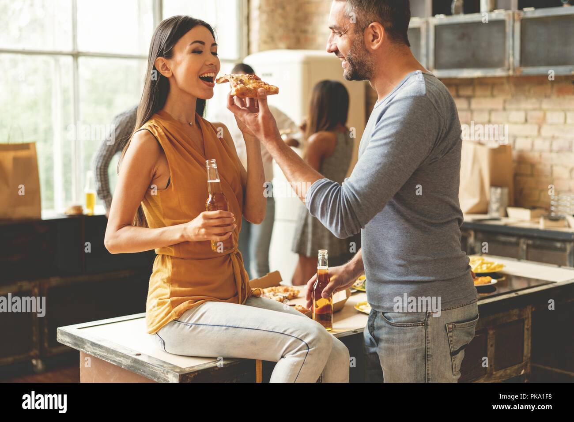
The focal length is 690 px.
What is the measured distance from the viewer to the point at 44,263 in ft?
13.7

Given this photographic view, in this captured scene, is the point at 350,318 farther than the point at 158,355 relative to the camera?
Yes

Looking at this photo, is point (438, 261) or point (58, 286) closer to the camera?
point (438, 261)

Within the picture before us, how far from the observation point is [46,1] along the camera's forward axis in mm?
5078

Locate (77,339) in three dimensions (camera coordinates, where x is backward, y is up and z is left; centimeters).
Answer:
(-218, -41, 66)

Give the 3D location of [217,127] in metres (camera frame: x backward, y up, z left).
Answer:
(-2.29, 0.28, 0.23)

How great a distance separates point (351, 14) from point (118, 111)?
159 inches

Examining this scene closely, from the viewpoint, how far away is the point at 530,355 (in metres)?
2.90

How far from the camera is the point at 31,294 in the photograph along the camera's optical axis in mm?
4105

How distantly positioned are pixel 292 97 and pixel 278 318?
13.7ft

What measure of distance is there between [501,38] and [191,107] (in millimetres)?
3446

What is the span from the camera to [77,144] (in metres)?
5.39

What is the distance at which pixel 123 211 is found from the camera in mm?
1946

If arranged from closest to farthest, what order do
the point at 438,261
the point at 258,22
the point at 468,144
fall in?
the point at 438,261, the point at 468,144, the point at 258,22

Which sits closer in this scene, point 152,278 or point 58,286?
point 152,278

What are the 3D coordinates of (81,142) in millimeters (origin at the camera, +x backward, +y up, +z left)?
(-5422, 540, 1616)

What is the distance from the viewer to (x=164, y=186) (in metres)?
1.98

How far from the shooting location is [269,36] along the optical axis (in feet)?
21.5

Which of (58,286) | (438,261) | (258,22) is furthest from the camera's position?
(258,22)

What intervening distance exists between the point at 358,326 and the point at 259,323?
1.76 feet

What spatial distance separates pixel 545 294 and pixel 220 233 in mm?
1613

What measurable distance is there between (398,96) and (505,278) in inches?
59.0

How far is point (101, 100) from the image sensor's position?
5523mm
